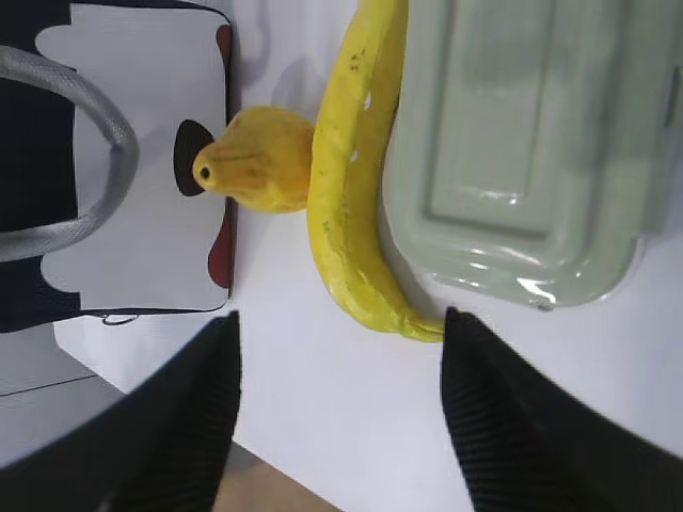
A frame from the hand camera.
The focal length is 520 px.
Input: Work out how far the banana seen at x=347, y=204 is from the camera's viewpoint. Don't use digits.
Output: Twenty-nine centimetres.
Input: Less than 79 centimetres from the camera: is that where the spot at x=77, y=196 is? True or false?
Output: True.
Input: Range to the spot at x=533, y=89? Don't use digits.
Output: Eighteen centimetres.
Input: What distance separates the spot at x=666, y=155 from the camera? Don't use digits.
Output: Seventeen centimetres.
Input: Please tell me the depth of the spot at x=82, y=229 as seen from the camera. Don't use digits.
Output: Thirty centimetres.
Input: In the actual world, the banana seen at x=347, y=204 is how far from the spot at x=153, y=240? Don't use digits.
Output: Sixteen centimetres.
